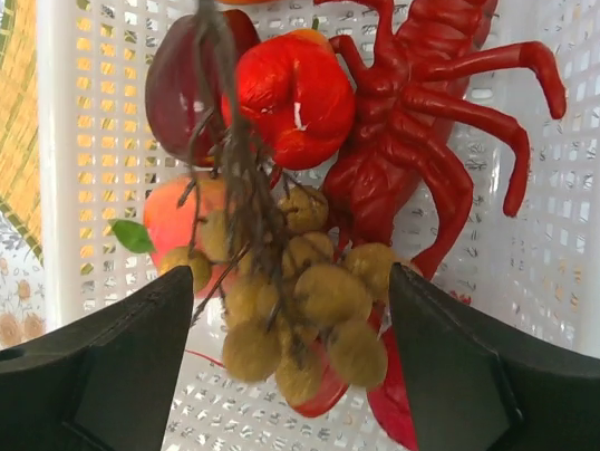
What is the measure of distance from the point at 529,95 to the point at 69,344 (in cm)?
22.4

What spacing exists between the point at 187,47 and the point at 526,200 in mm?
194

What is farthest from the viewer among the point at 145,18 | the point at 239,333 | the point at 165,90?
the point at 145,18

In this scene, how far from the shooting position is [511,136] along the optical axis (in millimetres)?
184

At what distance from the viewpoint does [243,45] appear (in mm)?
235

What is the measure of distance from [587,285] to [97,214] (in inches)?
9.40

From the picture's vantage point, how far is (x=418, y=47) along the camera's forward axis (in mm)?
204

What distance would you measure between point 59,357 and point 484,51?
0.634 ft

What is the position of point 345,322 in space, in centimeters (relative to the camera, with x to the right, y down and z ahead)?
(1.6, 3.5, 16.0)

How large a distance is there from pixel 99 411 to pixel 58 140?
0.193m

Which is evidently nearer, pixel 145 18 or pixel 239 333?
pixel 239 333

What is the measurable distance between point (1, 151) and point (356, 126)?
35.7cm

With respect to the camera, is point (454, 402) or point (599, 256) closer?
point (454, 402)

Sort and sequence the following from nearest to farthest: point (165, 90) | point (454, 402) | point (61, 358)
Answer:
point (61, 358) → point (454, 402) → point (165, 90)

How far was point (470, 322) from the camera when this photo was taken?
3.76 inches

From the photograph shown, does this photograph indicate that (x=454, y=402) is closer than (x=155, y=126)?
Yes

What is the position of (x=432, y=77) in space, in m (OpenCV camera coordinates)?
(0.060, -0.068, 0.199)

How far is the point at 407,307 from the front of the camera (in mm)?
128

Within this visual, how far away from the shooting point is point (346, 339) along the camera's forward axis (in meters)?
0.154

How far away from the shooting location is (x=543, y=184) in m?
0.200

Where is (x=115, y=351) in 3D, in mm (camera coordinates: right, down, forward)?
(-36, 25, 86)

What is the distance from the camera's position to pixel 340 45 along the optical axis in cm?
23.1

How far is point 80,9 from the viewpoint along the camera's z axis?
0.230 meters
